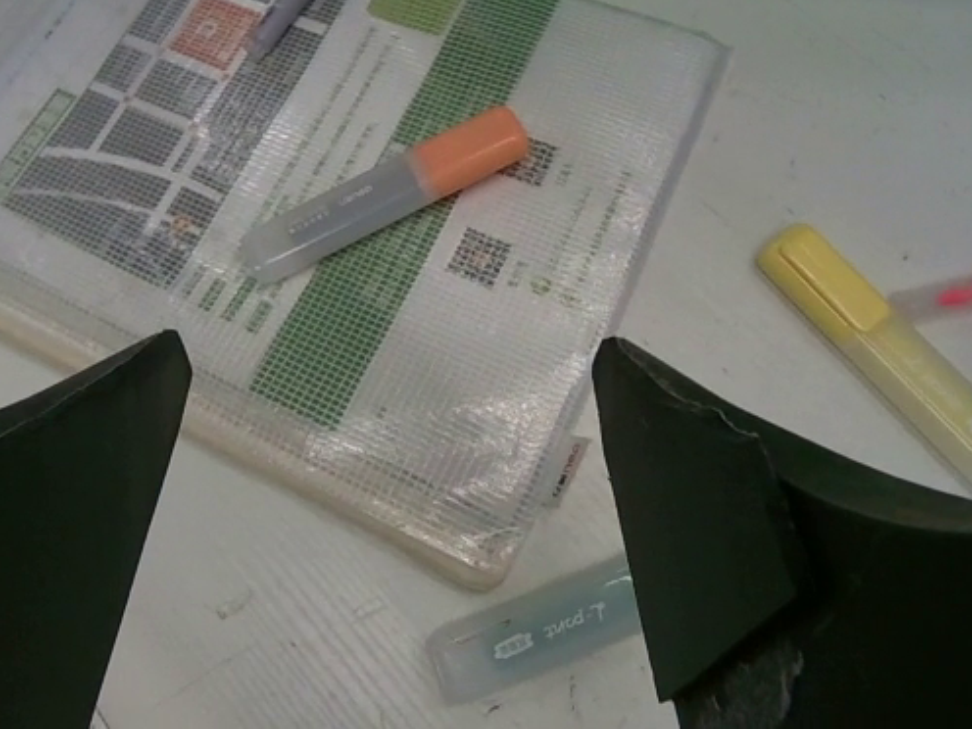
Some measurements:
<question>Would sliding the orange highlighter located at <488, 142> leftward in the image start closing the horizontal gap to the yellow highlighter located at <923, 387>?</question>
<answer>no</answer>
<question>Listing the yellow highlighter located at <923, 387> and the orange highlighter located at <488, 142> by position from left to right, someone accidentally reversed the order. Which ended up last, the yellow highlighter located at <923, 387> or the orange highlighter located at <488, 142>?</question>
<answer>the orange highlighter</answer>
